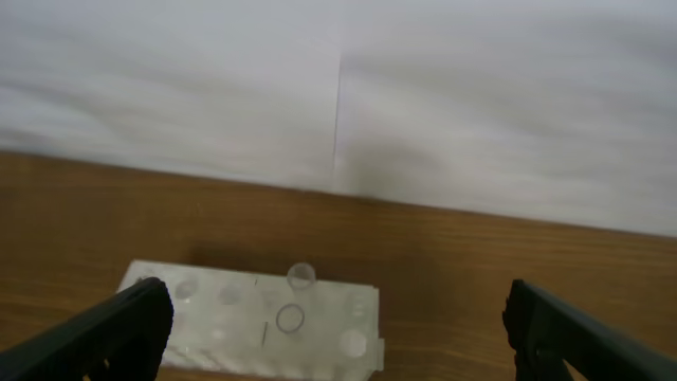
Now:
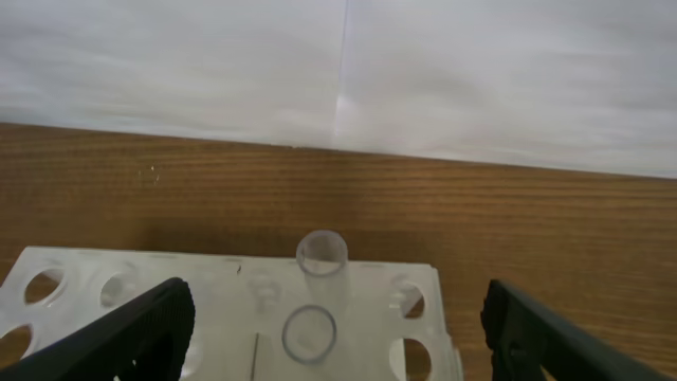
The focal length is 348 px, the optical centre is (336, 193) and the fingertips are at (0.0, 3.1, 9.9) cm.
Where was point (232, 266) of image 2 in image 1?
[252, 279]
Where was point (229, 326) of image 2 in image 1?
[247, 315]
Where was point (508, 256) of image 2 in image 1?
[458, 284]
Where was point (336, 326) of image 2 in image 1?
[304, 316]
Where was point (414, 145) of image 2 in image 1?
[394, 194]
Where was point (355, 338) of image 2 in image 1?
[320, 326]
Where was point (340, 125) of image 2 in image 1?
[338, 177]
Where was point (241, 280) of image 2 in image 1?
[257, 289]
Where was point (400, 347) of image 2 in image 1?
[349, 335]
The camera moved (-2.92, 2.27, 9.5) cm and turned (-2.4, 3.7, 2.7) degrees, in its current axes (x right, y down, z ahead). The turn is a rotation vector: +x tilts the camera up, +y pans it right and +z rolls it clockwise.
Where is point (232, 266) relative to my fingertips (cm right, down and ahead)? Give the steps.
In image 1: (252, 279)
Lens distortion: small
Without the rotation = (252, 279) rotated by (2.4, -3.7, -2.7) degrees = (233, 269)
Parallax in y = 269 - 266 = 3 px, too small to triangulate
Depth: about 15.1 cm
Right of the camera = (x - centre x) * depth / focal length = (232 - 336) * 15.1 / 348 = -4.5 cm
Down from the camera = (y - centre y) * depth / focal length = (266 - 193) * 15.1 / 348 = 3.2 cm
From the fingertips = (right, down, depth) - fingertips = (-4.5, 3.2, 15.1) - (0.0, 3.1, 9.9) = (-4.5, 0.1, 5.2) cm
If I closed now, would that point be between the fingertips? no
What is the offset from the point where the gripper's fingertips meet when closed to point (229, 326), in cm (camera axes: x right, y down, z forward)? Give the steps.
In image 1: (247, 315)
Lens distortion: small, but there's too little parallax to triangulate reliably
Depth: about 14.0 cm
Right of the camera = (x - centre x) * depth / focal length = (229 - 336) * 14.0 / 348 = -4.3 cm
Down from the camera = (y - centre y) * depth / focal length = (326 - 193) * 14.0 / 348 = 5.4 cm
From the fingertips = (right, down, depth) - fingertips = (-4.3, 5.4, 14.0) - (0.0, 3.1, 9.9) = (-4.3, 2.3, 4.1) cm
If I closed now, would that point be between the fingertips? no
